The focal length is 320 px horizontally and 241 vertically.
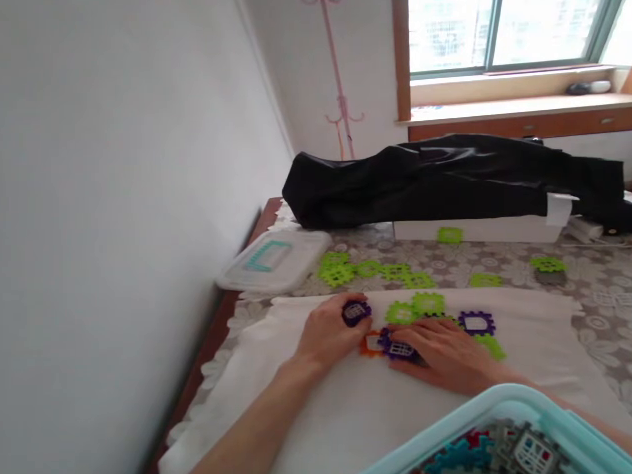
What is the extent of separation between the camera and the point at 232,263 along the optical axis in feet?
2.389

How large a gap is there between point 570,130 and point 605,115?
24.8 centimetres

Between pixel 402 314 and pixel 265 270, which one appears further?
pixel 265 270

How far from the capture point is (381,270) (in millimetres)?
613

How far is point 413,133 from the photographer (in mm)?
1825

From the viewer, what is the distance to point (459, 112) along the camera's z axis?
185.3cm

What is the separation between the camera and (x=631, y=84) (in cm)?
173.7

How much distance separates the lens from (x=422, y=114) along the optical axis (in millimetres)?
1867

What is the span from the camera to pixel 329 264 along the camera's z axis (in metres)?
0.665

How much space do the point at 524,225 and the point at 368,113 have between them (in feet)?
4.292

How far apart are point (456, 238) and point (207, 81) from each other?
787 millimetres

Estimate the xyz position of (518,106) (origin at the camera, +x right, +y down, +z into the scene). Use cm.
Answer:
(128.9, -111.3, 186.6)

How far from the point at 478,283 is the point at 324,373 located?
0.336 metres

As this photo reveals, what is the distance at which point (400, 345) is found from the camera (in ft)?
1.431

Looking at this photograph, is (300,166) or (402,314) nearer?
(402,314)

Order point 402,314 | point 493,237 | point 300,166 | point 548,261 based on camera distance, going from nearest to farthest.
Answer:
point 402,314
point 548,261
point 493,237
point 300,166

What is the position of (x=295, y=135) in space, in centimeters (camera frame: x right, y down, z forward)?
(-8.8, -68.2, 169.6)

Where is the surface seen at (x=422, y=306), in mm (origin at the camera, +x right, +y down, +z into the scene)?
(175, 152, 493)

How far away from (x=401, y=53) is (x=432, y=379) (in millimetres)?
1803

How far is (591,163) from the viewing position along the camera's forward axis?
526 millimetres

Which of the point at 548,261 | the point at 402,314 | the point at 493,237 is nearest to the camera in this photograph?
the point at 402,314

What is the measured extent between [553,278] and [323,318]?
1.396ft

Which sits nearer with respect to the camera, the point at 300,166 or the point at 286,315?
the point at 286,315
